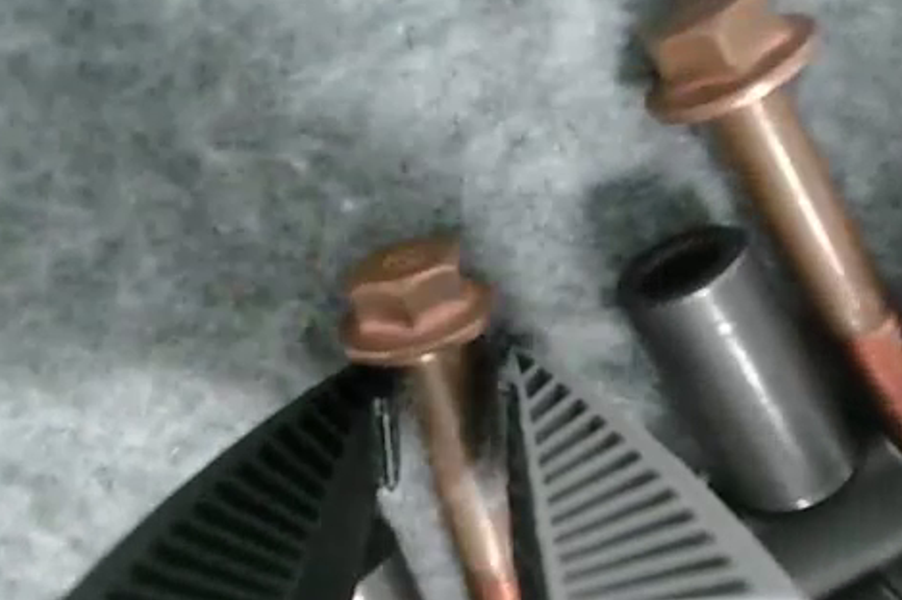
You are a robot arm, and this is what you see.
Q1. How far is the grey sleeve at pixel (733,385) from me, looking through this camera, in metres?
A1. About 0.112 metres.

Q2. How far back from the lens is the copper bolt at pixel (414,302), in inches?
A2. 4.4 inches.

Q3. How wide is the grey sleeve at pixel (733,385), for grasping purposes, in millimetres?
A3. It measures about 19 millimetres.

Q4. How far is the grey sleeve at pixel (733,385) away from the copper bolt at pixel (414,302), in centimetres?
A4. 4.3 centimetres or so.

